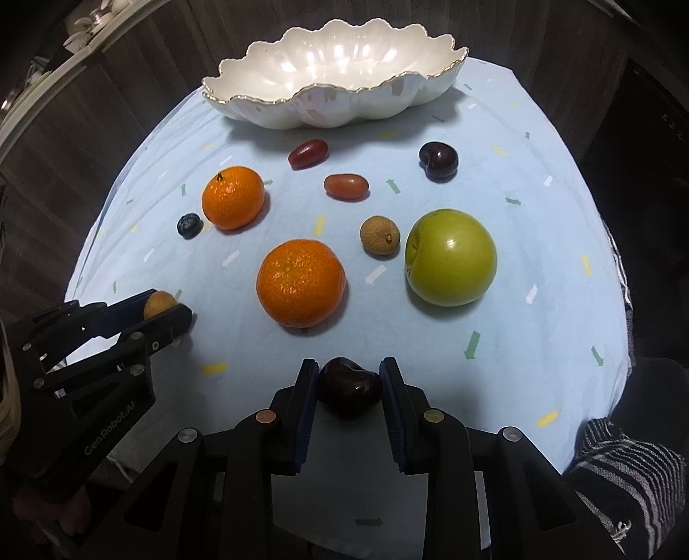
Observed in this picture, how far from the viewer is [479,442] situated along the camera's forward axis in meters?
0.07

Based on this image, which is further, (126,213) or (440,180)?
(126,213)

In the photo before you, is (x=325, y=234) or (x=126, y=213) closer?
(x=325, y=234)

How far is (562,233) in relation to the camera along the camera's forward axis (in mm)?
143

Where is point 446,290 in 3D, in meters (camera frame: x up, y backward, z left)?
(0.003, -0.115, -0.044)

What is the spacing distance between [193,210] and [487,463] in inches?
9.98

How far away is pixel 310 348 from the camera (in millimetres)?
140

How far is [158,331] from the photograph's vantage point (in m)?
0.12

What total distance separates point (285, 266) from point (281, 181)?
0.10m

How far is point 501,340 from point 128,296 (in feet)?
0.90

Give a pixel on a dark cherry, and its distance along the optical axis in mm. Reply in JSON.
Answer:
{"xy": [350, 386], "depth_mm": 105}

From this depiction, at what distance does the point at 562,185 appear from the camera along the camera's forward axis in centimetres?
15.6

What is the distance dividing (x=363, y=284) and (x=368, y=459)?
9.5cm

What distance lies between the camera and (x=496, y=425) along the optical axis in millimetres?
112

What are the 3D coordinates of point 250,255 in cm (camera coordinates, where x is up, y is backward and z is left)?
(2.8, -16.8, 6.5)

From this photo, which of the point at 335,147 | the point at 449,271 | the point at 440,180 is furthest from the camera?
the point at 335,147

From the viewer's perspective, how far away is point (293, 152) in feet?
0.62

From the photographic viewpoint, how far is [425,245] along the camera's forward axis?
0.376 feet
